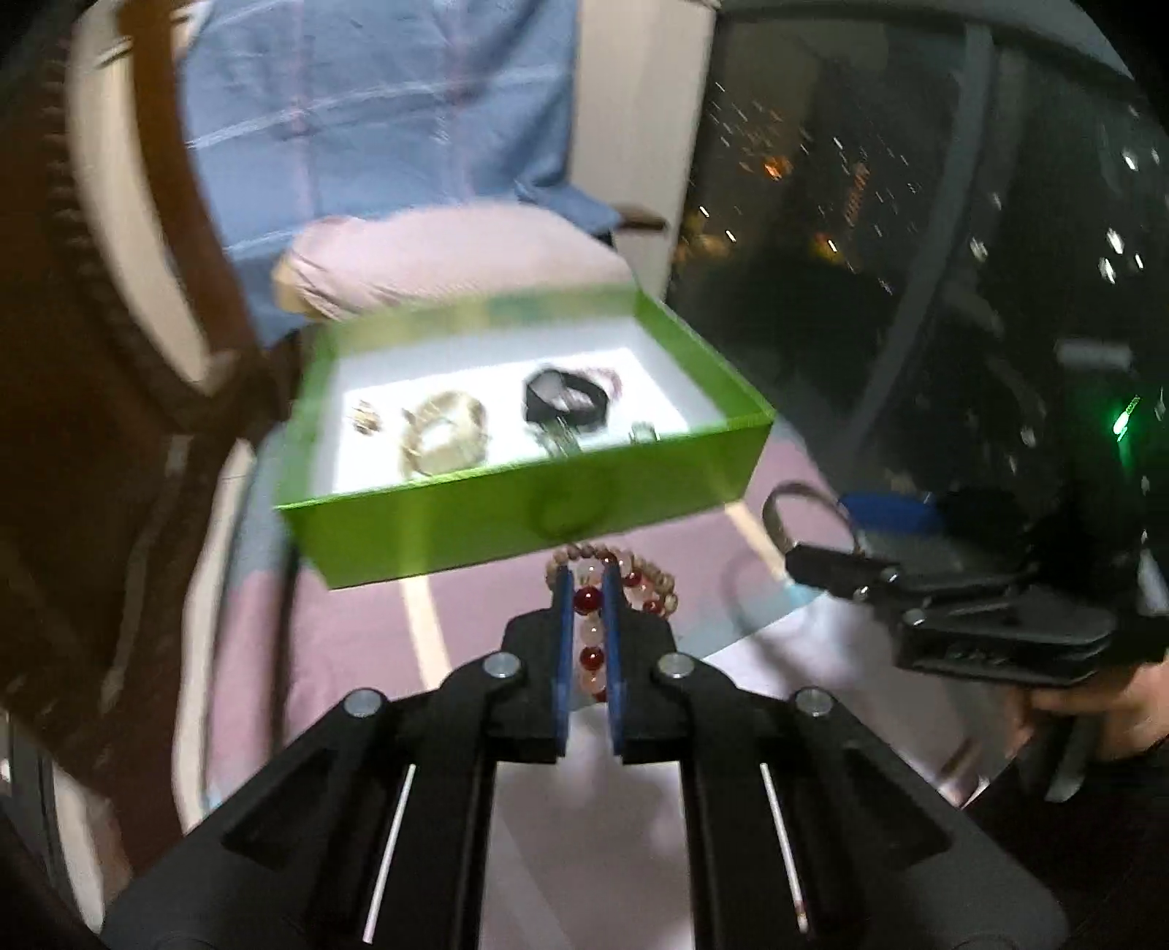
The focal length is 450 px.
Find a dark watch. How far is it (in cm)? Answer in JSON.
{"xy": [541, 394], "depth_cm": 33.9}
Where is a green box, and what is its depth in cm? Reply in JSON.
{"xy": [473, 516], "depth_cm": 21.8}
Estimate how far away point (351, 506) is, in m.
0.19
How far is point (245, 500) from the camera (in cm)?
22.0
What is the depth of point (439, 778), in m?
0.05
